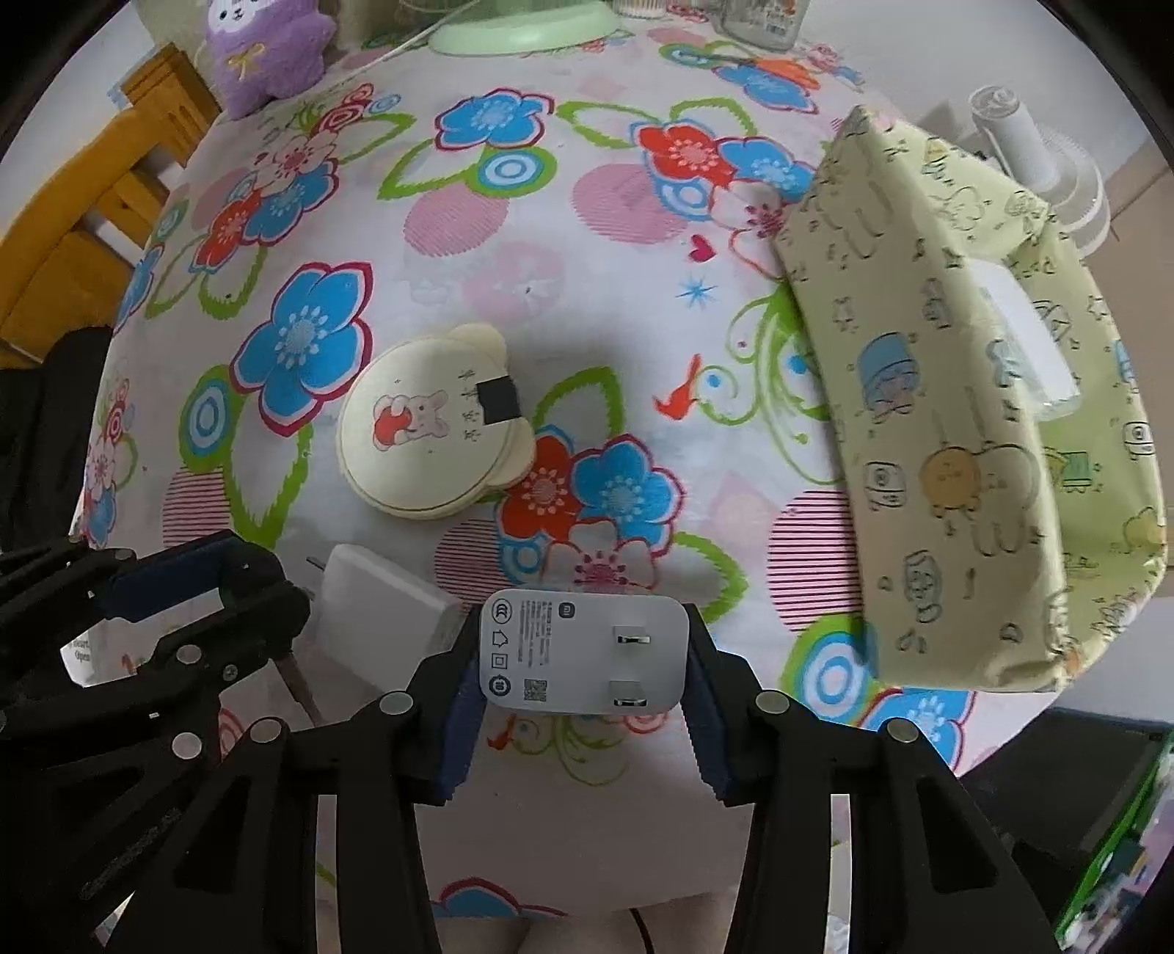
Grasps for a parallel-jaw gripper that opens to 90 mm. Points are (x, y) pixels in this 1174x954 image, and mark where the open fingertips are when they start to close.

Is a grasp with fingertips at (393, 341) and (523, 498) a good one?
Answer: Yes

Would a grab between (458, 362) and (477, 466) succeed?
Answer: No

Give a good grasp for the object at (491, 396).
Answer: [[404, 337], [453, 534]]

